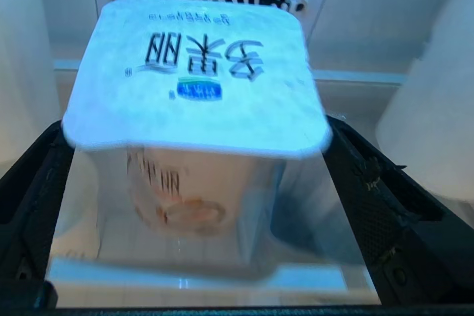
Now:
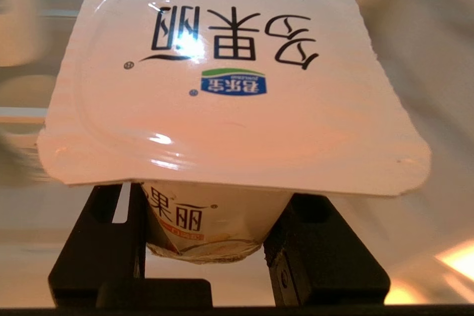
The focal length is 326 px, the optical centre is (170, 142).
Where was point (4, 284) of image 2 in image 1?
out of view
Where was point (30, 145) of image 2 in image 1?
hidden
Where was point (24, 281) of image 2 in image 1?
out of view
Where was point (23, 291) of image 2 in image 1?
out of view
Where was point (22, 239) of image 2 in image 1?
out of view
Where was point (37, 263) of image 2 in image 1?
out of view
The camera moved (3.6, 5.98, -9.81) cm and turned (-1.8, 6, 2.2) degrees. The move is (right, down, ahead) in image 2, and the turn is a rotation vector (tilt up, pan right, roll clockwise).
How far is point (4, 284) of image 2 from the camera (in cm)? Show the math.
Match in image 1: out of view, so can't triangulate
Depth ≈ 27.5 cm
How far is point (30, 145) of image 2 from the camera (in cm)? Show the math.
Match in image 1: hidden, so can't triangulate
Depth ≈ 29.1 cm
